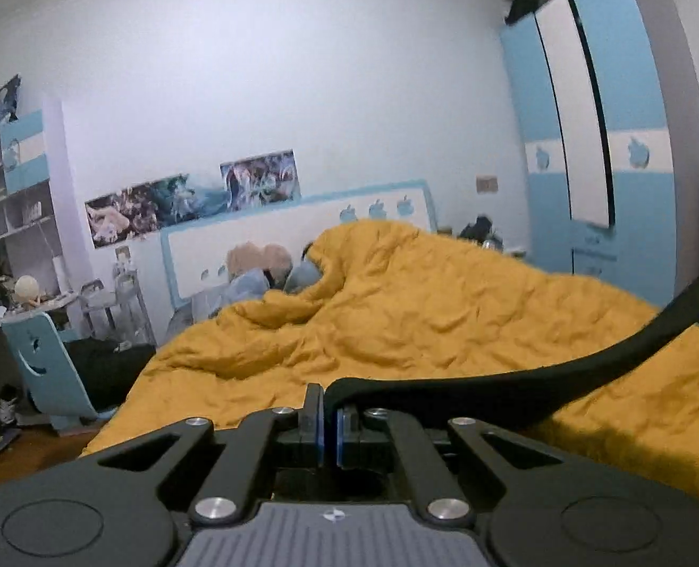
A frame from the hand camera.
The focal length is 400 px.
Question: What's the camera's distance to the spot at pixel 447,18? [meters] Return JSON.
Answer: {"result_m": 2.173}

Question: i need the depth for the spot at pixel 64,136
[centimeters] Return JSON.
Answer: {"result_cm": 172.0}

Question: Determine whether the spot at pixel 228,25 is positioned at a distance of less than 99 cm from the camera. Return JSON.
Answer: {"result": false}

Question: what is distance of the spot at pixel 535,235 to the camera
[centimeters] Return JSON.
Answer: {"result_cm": 258.2}

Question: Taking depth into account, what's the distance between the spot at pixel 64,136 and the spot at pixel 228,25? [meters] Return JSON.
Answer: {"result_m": 1.141}

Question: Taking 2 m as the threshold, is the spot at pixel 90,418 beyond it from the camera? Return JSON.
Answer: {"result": false}

